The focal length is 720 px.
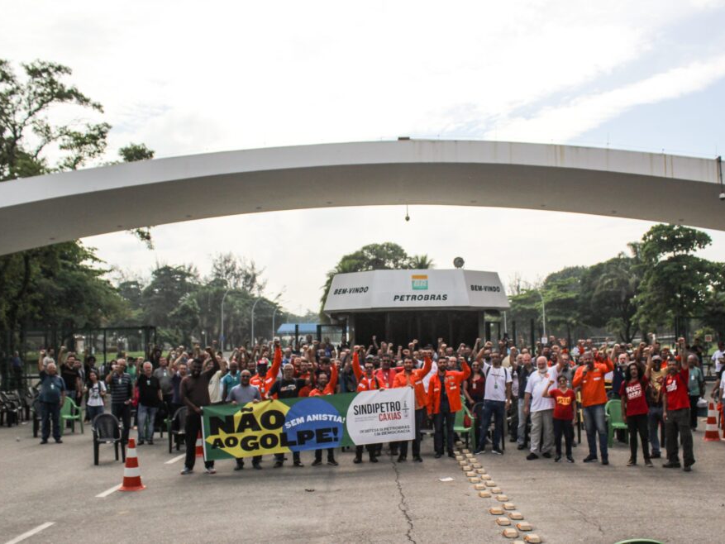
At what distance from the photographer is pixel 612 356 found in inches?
600

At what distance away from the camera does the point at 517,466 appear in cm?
1109

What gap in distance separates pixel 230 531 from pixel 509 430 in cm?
849

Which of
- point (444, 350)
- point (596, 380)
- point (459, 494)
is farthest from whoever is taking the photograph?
point (444, 350)

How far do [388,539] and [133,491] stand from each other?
14.2 ft

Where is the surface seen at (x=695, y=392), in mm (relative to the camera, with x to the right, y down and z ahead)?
(6690, 2415, 14519)

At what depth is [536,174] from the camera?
76.3ft

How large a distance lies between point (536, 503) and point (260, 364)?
27.6 feet

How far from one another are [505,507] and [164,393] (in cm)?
922

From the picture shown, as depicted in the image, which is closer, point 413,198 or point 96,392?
point 96,392

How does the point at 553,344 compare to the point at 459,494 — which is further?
the point at 553,344

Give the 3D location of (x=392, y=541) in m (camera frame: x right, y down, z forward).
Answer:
(0.28, 2.53, 6.79)

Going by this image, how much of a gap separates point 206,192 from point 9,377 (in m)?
10.5

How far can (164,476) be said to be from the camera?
35.2 feet

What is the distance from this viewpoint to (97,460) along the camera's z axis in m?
12.0

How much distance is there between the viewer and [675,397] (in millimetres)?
10971

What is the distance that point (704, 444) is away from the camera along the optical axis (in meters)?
13.2

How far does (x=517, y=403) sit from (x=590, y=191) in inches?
510

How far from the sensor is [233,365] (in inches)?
571

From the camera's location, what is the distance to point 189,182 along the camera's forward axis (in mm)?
22622

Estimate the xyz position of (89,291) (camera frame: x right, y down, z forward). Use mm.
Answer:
(-16131, 1149, 42741)

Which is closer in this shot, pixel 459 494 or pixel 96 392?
pixel 459 494

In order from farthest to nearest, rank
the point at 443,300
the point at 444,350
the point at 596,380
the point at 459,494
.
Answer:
the point at 443,300
the point at 444,350
the point at 596,380
the point at 459,494
